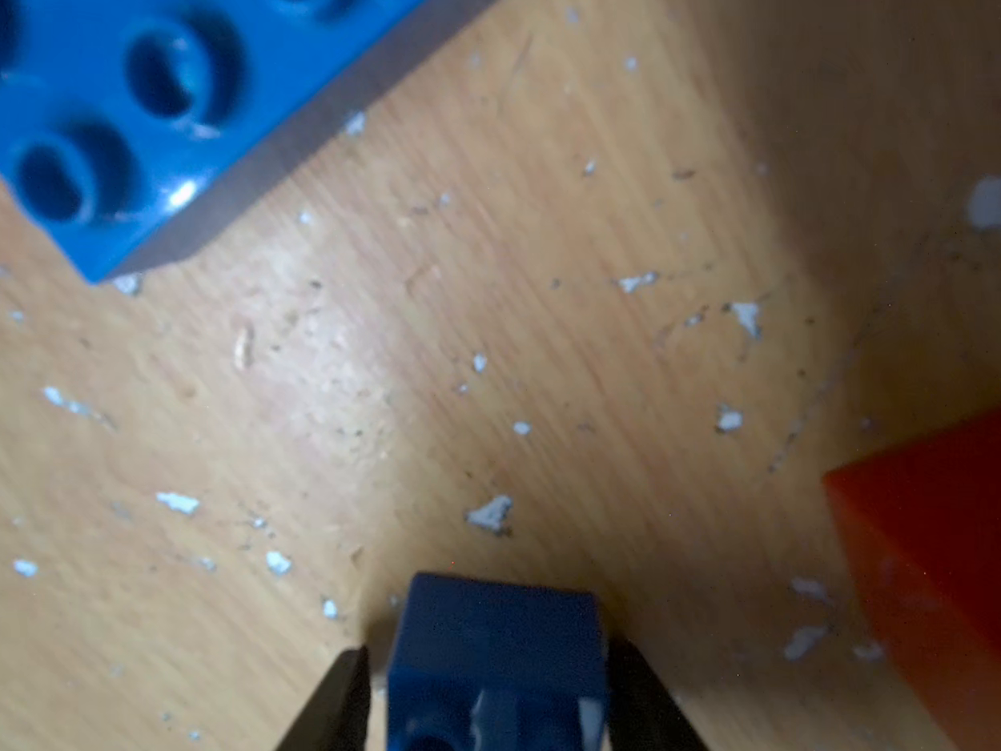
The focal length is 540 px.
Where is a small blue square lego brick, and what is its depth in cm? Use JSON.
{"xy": [497, 669], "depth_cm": 7.8}
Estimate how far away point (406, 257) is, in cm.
7.5
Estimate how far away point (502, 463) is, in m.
0.084
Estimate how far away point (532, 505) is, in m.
0.086
